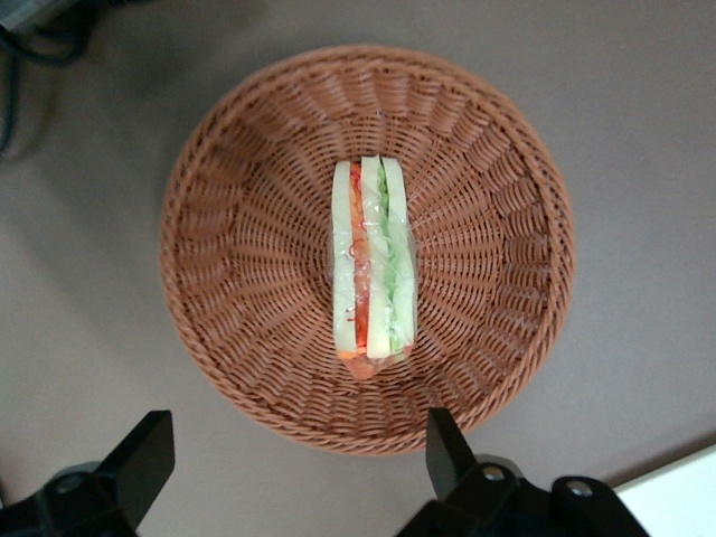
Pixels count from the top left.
Judging by the image, how wide do you think the basket is, in mm?
=> around 289 mm
